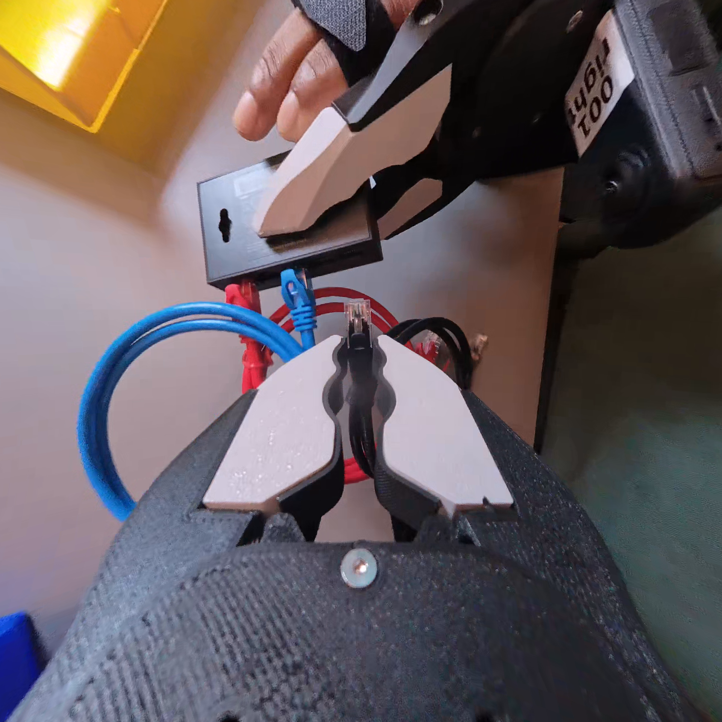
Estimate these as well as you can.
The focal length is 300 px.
sensor-to-spot at x=571, y=361 distance: 24 cm
estimated 3D distance, the spot at x=713, y=198 to the spot at x=235, y=260: 18 cm
the spot at x=248, y=100 distance from lens: 12 cm
the spot at x=192, y=368 range from camera: 22 cm
